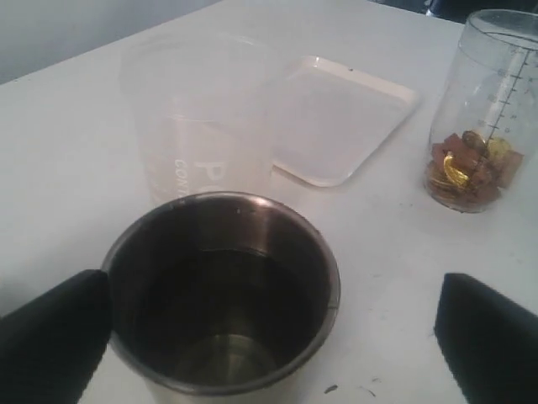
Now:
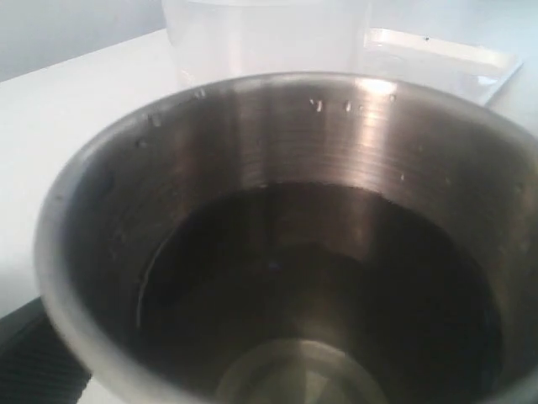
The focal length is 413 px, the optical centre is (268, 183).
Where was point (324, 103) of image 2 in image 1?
[241, 210]
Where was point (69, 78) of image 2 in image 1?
[41, 94]
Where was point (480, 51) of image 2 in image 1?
[392, 86]
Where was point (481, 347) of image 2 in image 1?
on the gripper
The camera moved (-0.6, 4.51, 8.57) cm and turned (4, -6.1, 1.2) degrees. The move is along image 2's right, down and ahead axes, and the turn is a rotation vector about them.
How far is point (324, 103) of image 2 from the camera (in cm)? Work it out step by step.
In image 1: (241, 210)
Lens distortion: small
With the camera's turn undone = (241, 210) rotated by (-4, 6.1, -1.2) degrees = (286, 239)
Disparity in y = 239 − 103 = 136 px
Pixels from centre = 239 − 183 = 56 px
Depth = (focal length × move down − pixels from centre × move ahead) ÷ disparity = (413 × 4.51 − 56 × 8.57) ÷ 136 = (1862.63 − 479.92) ÷ 136 = 1382.71 ÷ 136 = 10.2 cm
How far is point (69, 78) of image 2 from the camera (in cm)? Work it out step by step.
In image 1: (41, 94)
Lens distortion: small
With the camera's turn undone = (41, 94) rotated by (-4, 6.1, -1.2) degrees = (96, 131)
Disparity in y = 131 − 78 = 53 px
Pixels from centre = 131 − 183 = -52 px
Depth = (focal length × move down − pixels from centre × move ahead) ÷ disparity = (413 × 4.51 − (-52) × 8.57) ÷ 53 = (1862.63 − (-445.64)) ÷ 53 = 2308.27 ÷ 53 = 43.6 cm
